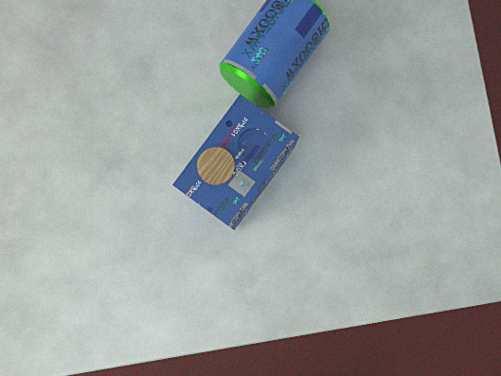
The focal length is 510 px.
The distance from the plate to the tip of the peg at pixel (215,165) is 0.7 cm.
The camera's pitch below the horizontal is 84°.
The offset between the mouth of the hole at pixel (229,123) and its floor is 0.7 cm.
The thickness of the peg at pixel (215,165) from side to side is 3.7 cm.
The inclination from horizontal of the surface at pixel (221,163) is 0°.
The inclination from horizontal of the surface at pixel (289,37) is 20°.
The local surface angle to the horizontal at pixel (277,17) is 16°.
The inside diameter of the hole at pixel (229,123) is 0.7 cm.
